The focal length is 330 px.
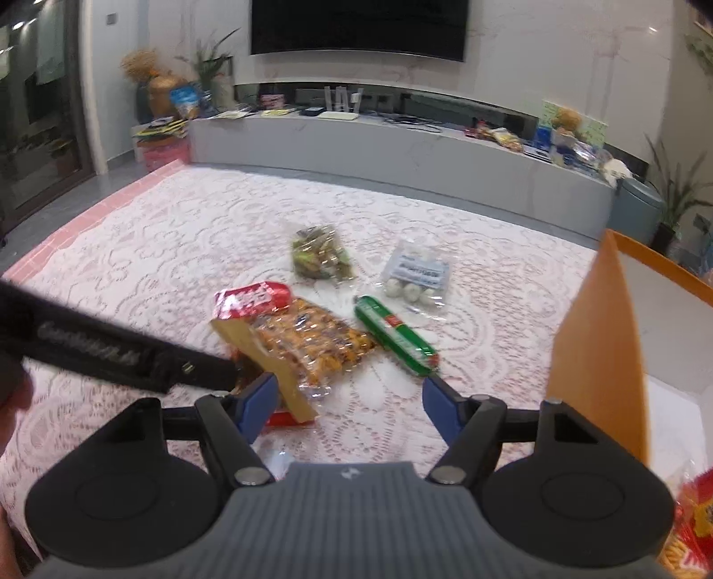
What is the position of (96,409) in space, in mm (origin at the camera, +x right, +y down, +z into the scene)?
(-194, 82, 189)

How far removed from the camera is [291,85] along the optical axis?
168.2cm

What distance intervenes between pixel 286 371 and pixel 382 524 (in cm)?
16.9

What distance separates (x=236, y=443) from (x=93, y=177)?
2940 mm

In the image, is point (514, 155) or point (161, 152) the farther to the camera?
point (161, 152)

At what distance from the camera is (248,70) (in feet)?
5.412

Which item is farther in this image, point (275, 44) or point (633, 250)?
point (275, 44)

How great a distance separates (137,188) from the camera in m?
0.521

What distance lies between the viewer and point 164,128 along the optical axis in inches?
63.61

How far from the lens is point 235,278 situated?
31.9 centimetres

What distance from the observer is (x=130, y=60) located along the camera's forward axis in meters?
1.510

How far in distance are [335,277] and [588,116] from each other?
1.771 m

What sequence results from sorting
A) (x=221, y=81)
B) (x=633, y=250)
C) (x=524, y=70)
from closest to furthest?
(x=633, y=250), (x=524, y=70), (x=221, y=81)

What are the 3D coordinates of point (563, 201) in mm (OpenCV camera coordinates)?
(1003, -475, 1321)

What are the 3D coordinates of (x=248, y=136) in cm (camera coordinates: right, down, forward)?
(-59.4, -93.4, 167.4)

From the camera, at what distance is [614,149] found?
1232 mm

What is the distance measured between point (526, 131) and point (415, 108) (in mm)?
615

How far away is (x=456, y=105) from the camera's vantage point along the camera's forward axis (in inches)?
59.12

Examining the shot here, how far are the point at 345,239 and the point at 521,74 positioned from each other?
1586 mm

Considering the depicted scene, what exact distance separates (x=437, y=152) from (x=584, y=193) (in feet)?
2.441

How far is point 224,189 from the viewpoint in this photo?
0.496m

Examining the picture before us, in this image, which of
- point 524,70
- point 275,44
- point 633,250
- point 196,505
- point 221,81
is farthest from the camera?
point 221,81

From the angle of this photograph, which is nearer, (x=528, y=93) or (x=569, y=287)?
(x=569, y=287)
